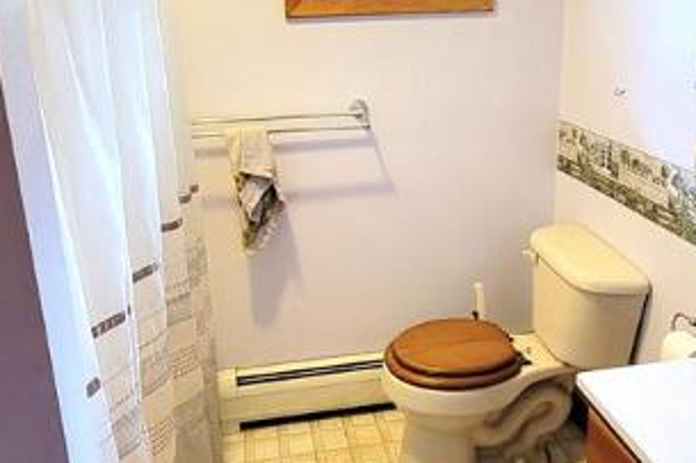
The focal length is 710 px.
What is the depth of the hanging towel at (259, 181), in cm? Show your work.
Edge pixels: (239, 129), (261, 243)
Physical span ≈ 37.6 cm
Apparent span = √((261 - 239)² + (243 - 129)²) = 116 px
Depth = focal length · physical span / apparent span = 710 · 37.6 / 116 = 230.1 cm
